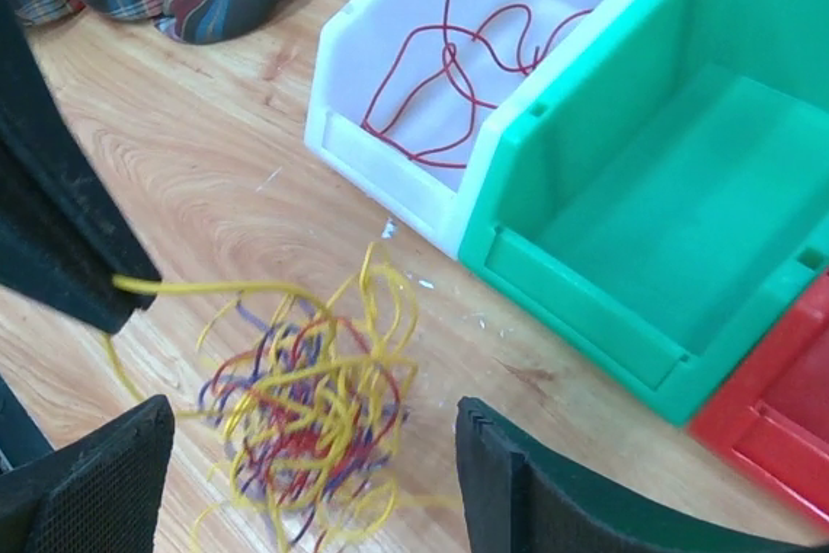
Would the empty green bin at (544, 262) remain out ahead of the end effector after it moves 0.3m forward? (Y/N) N.
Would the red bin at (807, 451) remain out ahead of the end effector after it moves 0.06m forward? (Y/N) N.
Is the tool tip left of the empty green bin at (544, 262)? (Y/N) Y.
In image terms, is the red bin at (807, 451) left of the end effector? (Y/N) N.
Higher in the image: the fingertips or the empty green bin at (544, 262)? The empty green bin at (544, 262).
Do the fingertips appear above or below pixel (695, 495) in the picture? Above.
